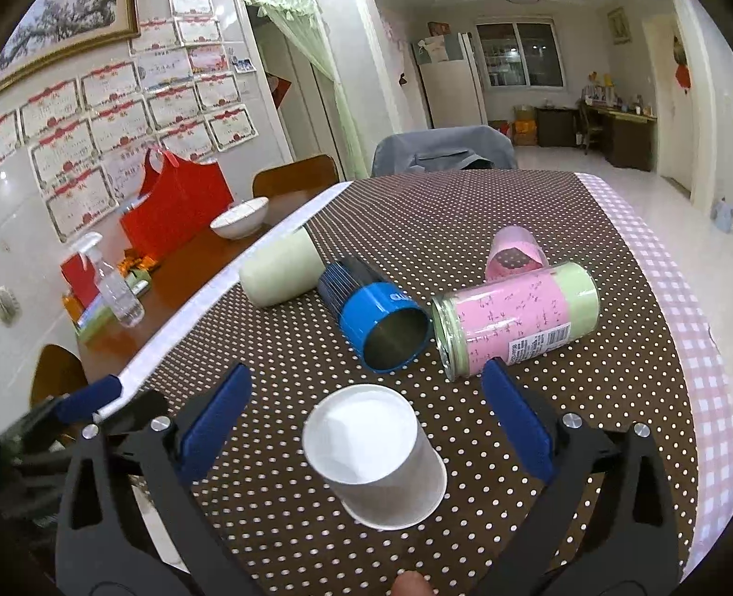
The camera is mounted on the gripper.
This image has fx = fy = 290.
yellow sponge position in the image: no yellow sponge in view
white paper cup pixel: (376, 457)
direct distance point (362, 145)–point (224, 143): 137 centimeters
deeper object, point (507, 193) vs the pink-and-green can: point (507, 193)
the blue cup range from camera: 21 centimeters
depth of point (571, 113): 273 centimeters
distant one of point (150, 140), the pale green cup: point (150, 140)
